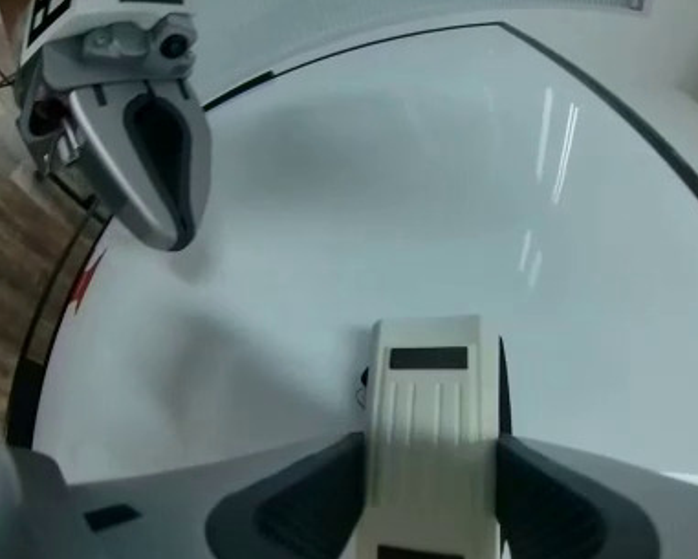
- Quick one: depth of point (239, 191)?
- roughly 33.0 centimeters
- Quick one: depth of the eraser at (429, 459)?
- roughly 8.0 centimeters
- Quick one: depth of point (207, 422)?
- roughly 17.0 centimeters
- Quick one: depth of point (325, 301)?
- roughly 18.0 centimeters
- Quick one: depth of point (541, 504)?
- roughly 4.7 centimeters
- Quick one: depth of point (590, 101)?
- roughly 19.5 centimeters
